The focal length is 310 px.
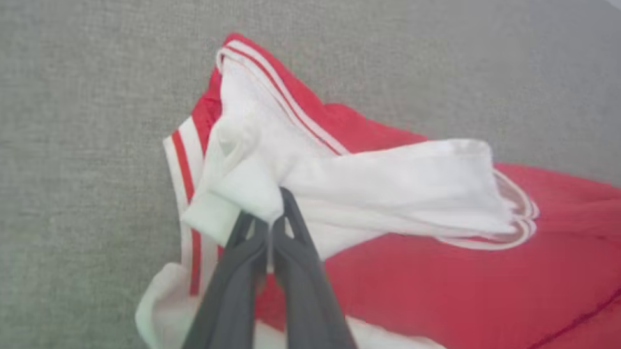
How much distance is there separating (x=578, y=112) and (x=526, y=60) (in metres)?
0.062

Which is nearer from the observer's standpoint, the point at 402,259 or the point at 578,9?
the point at 402,259

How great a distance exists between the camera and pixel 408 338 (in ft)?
0.498

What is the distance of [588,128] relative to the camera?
272 millimetres

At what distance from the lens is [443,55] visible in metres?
0.228

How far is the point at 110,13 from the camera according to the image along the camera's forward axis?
0.146m

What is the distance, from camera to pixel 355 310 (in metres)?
0.151

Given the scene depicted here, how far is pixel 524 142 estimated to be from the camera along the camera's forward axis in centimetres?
23.2

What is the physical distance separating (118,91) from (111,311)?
95 millimetres

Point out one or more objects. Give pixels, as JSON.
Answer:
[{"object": "bunched white sleeve", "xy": [259, 191]}]

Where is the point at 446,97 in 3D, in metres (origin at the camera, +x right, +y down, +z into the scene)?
(0.089, -0.051, 0.215)

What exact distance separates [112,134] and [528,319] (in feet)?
0.821

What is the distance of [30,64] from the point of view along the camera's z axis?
0.410 ft

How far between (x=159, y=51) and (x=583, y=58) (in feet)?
1.231

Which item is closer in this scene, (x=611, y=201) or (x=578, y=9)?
(x=611, y=201)

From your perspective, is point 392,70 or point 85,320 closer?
point 85,320

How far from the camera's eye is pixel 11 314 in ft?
0.325

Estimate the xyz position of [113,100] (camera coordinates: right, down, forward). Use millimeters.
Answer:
(-89, -34, 134)
